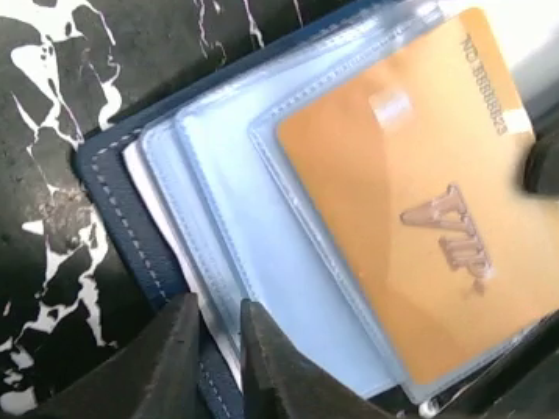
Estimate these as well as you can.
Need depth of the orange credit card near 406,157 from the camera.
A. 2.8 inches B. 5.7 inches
B
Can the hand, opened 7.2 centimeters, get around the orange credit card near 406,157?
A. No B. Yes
B
